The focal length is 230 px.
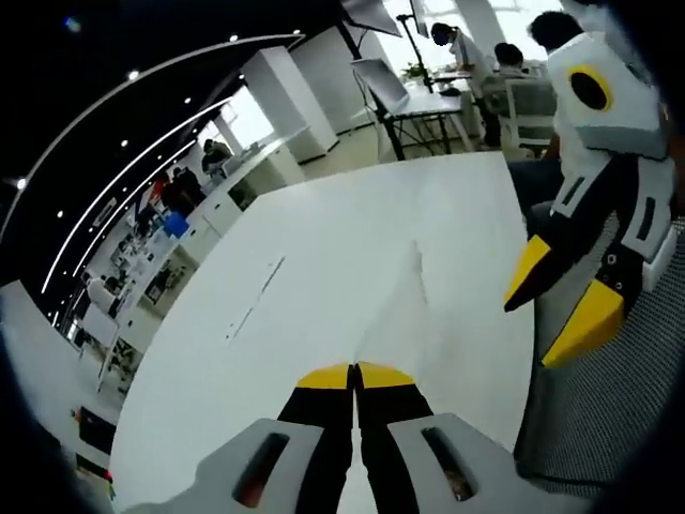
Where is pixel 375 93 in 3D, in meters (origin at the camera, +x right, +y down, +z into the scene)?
(0.088, -0.556, 0.618)

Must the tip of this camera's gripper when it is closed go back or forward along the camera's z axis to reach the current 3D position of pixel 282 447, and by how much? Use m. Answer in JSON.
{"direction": "back", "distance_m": 0.077}

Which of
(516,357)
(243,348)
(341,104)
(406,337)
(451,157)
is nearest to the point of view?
(516,357)

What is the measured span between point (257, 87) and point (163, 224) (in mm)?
3361

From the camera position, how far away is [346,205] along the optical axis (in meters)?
0.66

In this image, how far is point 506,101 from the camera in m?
0.96

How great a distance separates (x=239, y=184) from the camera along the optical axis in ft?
10.32

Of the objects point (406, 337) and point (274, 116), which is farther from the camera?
point (274, 116)

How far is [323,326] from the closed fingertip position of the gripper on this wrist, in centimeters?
28.3

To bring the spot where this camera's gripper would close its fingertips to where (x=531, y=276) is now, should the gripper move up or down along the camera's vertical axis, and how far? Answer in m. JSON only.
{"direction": "up", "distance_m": 0.039}

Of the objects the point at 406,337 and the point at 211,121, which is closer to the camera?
the point at 406,337

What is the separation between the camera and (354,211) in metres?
0.62

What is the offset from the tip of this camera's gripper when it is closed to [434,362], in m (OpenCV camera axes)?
(0.118, 0.091, 0.145)

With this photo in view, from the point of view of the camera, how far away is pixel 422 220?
47.5 centimetres

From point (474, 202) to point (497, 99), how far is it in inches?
52.66

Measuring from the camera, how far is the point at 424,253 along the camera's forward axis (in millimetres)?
410

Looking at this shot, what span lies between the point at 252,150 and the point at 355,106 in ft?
7.63

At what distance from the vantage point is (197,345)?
1.708ft

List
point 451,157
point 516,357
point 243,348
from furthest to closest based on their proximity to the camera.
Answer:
point 451,157 > point 243,348 > point 516,357

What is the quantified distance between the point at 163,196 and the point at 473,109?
5094 millimetres

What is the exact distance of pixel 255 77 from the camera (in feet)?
10.15

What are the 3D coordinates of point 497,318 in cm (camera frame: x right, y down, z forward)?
(21.0, 8.6, 26.4)

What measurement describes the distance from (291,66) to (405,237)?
4.80 meters

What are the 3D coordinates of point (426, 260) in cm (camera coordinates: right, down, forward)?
(14.0, 0.5, 39.4)

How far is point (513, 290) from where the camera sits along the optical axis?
11.5cm

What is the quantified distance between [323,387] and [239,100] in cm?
588.7

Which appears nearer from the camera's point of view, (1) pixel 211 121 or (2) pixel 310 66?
(2) pixel 310 66
